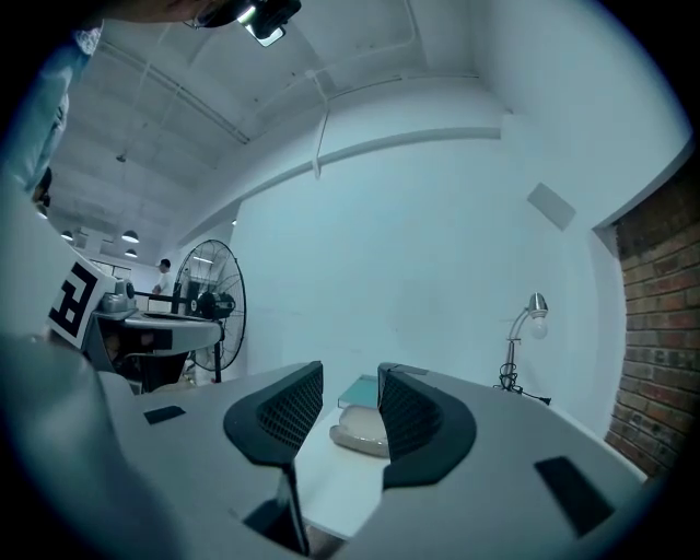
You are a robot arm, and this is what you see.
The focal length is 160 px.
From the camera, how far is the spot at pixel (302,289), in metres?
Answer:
About 0.903 metres.
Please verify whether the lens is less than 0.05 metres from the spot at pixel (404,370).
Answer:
No.
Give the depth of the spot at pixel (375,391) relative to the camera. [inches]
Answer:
About 21.4 inches.
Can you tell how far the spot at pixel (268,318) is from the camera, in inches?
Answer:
About 38.2 inches.
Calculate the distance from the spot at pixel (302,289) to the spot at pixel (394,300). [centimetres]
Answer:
About 50.3 centimetres.
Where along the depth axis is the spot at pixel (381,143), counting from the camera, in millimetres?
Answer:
About 866 millimetres.
